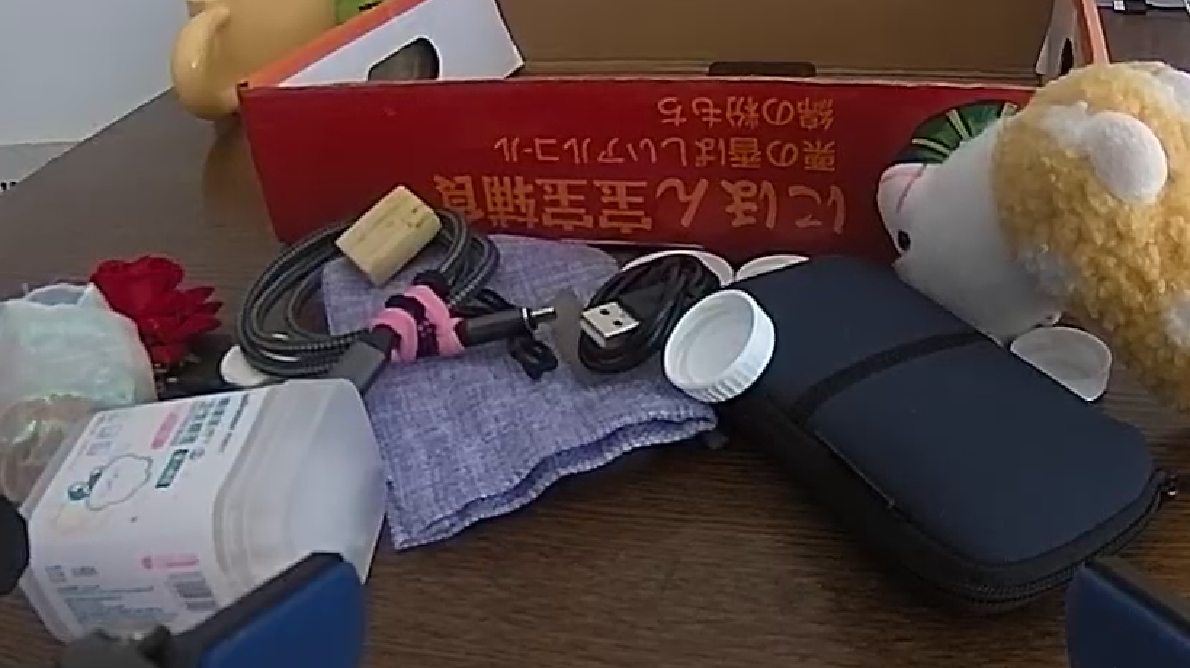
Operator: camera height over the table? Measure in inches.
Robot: 7.1 in
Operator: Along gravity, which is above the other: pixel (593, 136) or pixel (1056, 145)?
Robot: pixel (1056, 145)
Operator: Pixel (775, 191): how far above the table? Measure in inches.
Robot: 1.3 in
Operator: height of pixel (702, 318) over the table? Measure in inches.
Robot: 1.3 in
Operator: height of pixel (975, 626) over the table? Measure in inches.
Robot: 0.0 in
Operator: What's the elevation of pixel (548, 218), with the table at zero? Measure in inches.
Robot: 0.8 in
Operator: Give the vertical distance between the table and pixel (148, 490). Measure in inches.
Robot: 1.7 in
